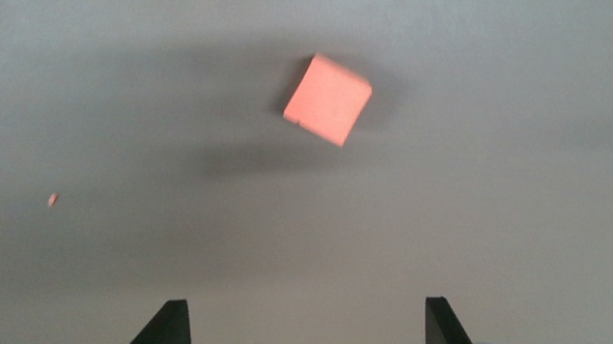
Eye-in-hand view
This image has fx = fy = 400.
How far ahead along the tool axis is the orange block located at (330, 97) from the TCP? 21.6 centimetres
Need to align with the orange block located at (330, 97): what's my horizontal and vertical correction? right 0.9 centimetres; up 9.1 centimetres
